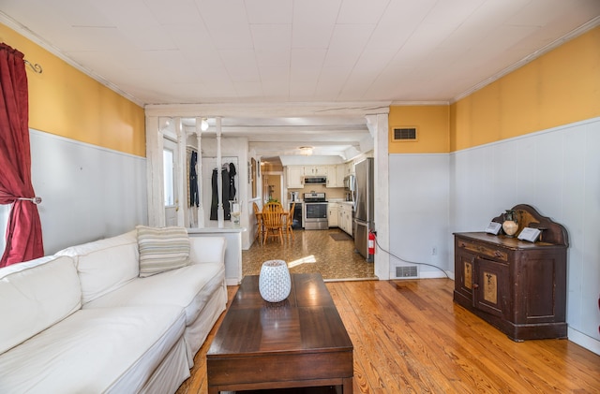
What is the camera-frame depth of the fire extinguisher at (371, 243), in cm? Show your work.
Edge pixels: (371, 231), (371, 255)
Actual span across the view ≈ 34.0 cm
Span in the image = 255 − 231 = 24 px
Focal length ≈ 260 px
Depth = focal length × actual span ÷ span in the image = 260 × 34.0 ÷ 24 = 368.3 cm
